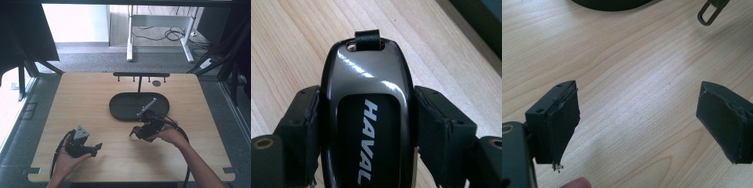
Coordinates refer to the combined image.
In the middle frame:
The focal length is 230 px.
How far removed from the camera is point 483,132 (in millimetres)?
174

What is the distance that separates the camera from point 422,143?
8.4 cm

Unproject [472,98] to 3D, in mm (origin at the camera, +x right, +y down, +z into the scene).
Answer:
(69, 3, 176)

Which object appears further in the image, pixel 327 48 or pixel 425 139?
pixel 327 48

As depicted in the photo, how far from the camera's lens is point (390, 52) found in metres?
0.08

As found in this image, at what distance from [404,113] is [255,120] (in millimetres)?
146

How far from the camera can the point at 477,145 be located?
0.07m

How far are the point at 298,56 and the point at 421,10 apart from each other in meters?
0.10

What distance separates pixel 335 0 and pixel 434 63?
0.10 metres

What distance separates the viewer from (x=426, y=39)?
18.1 cm

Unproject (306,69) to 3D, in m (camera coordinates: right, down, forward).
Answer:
(-0.057, -0.020, 0.181)

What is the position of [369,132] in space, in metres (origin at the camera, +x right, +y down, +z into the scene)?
(-0.003, 0.014, 0.082)

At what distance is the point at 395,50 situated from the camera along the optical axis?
0.09 m

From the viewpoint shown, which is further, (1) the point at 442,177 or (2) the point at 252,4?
(2) the point at 252,4

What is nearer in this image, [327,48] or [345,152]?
[345,152]

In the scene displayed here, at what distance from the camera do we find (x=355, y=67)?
80 mm

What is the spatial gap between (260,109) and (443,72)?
0.15 metres

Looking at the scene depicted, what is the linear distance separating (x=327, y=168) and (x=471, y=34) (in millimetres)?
151

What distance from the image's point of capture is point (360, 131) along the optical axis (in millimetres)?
82

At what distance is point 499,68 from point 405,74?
124mm

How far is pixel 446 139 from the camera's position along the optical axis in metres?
0.07
